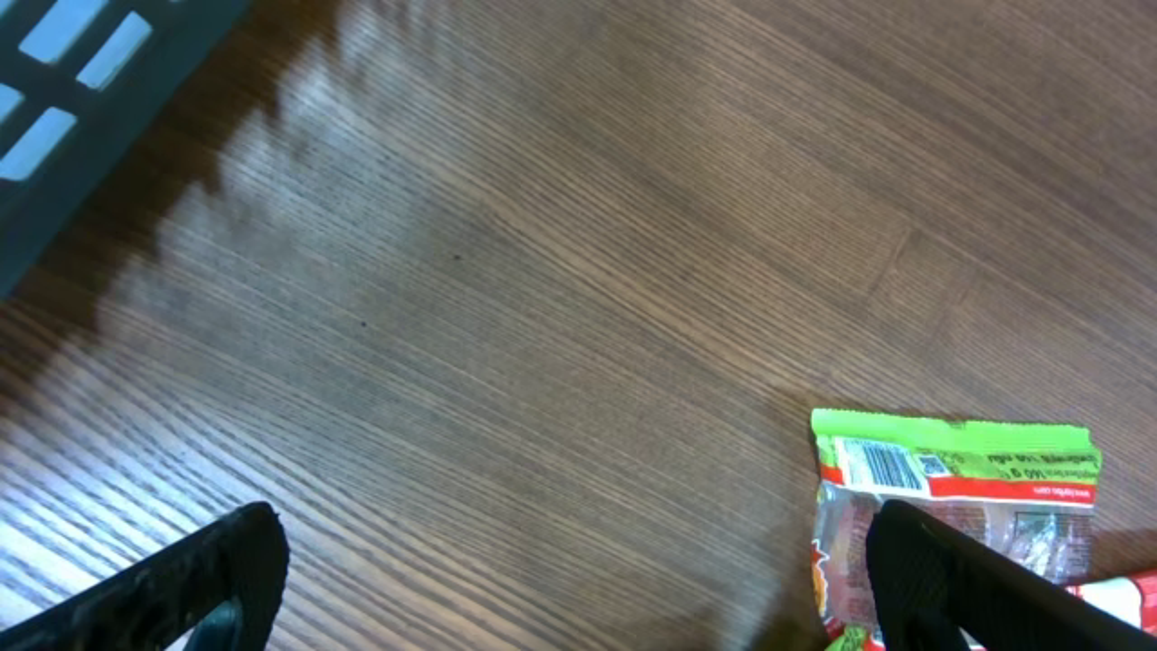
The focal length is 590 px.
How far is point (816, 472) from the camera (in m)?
0.26
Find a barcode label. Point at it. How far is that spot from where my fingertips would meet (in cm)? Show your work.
Where the fingertips would meet: pixel (574, 535), depth ≈ 9.5 cm
Barcode label: pixel (881, 471), depth ≈ 25.4 cm
Ahead = object depth − fingertip depth = 25.4 − 9.5 = 15.9 cm
Right of the fingertips ≈ 13.2 cm
Down from the fingertips ≈ 2.9 cm
Straight-line distance = √(ahead² + right² + down²) = √(15.9² + 13.2² + 2.9²) = 20.9 cm
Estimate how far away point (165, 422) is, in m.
0.23
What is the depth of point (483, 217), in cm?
24.2
